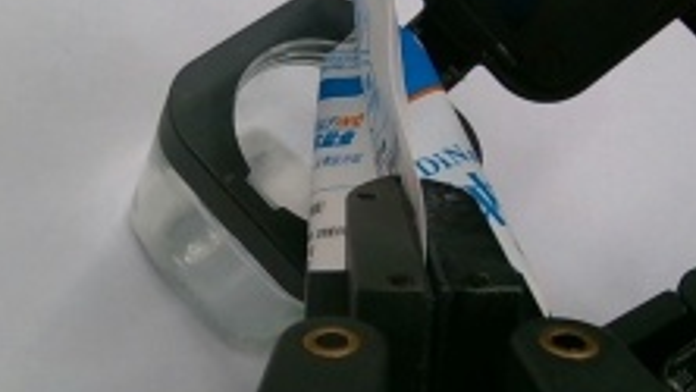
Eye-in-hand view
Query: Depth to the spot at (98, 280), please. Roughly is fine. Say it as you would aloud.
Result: twenty-two centimetres
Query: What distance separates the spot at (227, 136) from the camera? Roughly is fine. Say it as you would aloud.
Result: seventeen centimetres
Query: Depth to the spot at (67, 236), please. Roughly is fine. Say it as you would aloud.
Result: twenty-two centimetres
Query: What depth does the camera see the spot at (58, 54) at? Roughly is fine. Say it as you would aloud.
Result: twenty-four centimetres
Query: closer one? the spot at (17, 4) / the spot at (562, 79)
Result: the spot at (562, 79)
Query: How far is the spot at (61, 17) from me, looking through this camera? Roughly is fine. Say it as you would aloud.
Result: twenty-five centimetres
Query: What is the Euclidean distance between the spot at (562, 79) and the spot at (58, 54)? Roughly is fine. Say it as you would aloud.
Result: seventeen centimetres
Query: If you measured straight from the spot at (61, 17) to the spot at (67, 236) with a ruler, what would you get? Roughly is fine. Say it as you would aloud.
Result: nine centimetres
